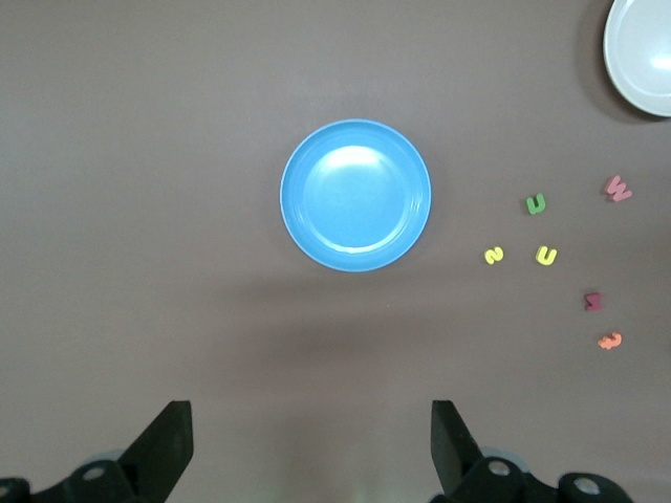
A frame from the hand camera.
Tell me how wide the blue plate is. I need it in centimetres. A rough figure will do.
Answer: About 20 cm, judging by the image.
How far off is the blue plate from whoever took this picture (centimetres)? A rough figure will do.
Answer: I'd say 55 cm.
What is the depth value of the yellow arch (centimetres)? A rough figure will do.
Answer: Looks like 57 cm.
